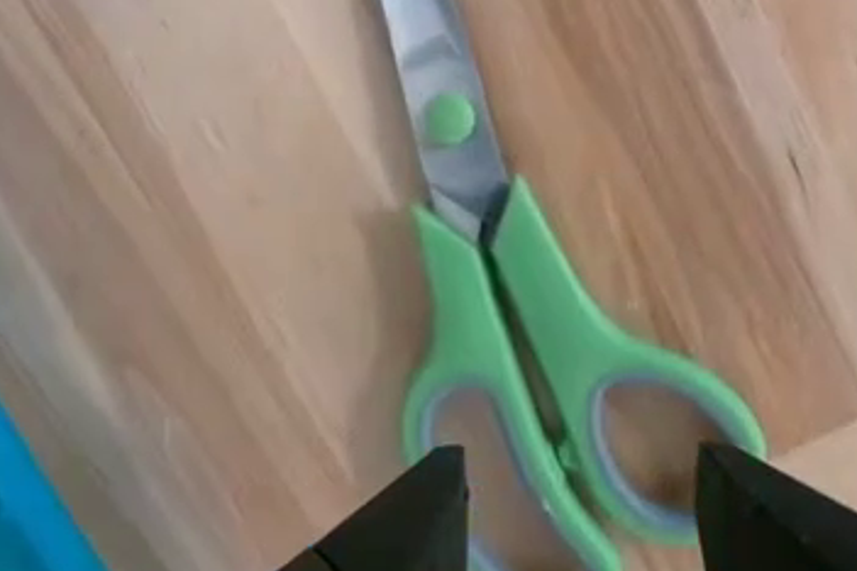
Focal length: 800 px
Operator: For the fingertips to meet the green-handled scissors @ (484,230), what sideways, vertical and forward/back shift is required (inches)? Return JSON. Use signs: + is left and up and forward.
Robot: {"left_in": 0.7, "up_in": 0.7, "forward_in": 2.8}
